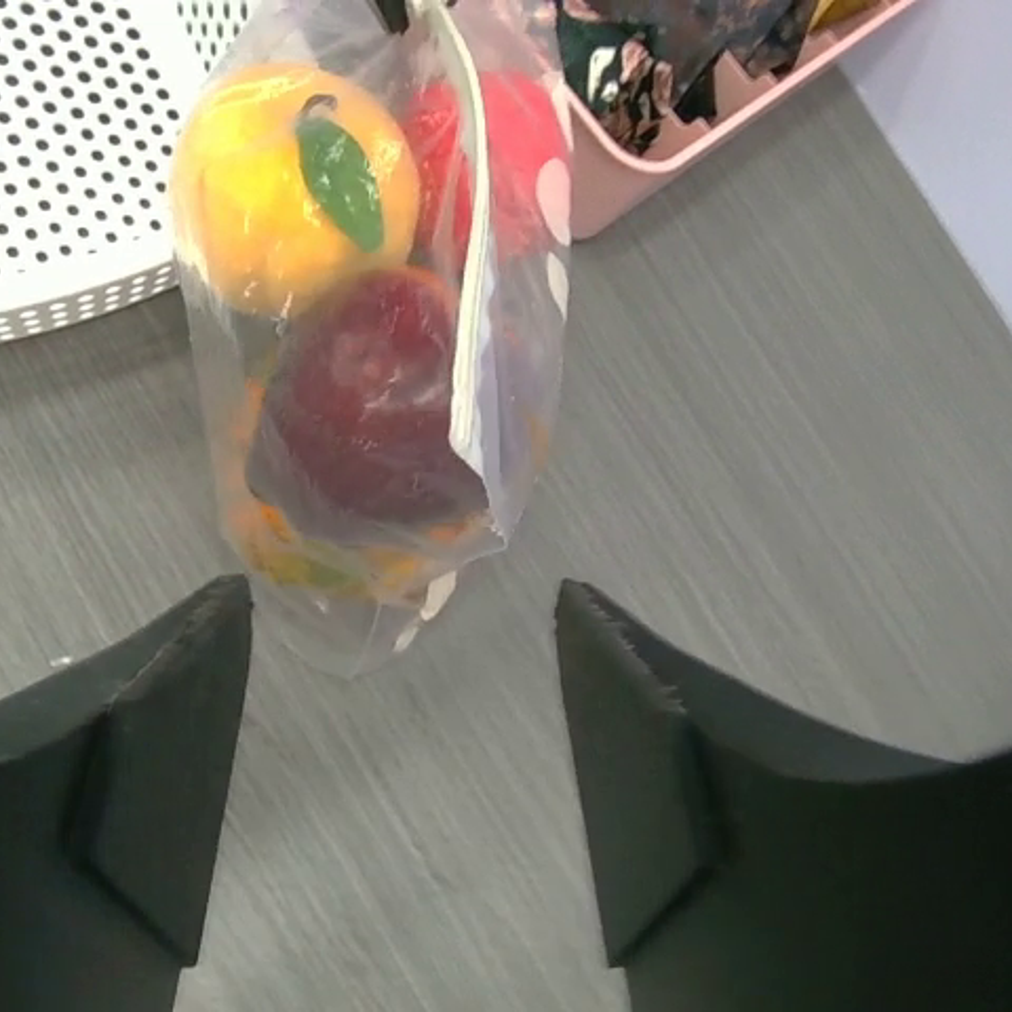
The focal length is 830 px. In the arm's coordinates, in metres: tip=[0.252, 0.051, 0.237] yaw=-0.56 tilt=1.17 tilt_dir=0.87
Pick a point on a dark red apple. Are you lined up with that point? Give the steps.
Dark red apple: pixel (355, 458)
Spot straight below the gripper: (248, 683)
Offset right in the image ≈ 0.006 m
Offset up in the image ≈ 0.049 m
Image right, in the arm's axes = (cos(yaw), sin(yaw)) = (cos(-0.56), sin(-0.56)) = (0.847, -0.531)
Image up, in the arm's axes = (-sin(yaw), cos(yaw)) = (0.531, 0.847)
Move = offset right × image right + offset up × image up = 0.006 × (0.847, -0.531) + 0.049 × (0.531, 0.847) = (0.031, 0.038) m
Goal = tip + move = (0.252, 0.051) + (0.031, 0.038) = (0.283, 0.089) m
Length of the move = √(0.031² + 0.038²) = 0.049 m
Lined up (within 0.02 m)? 0.049 ≥ 0.02, so no
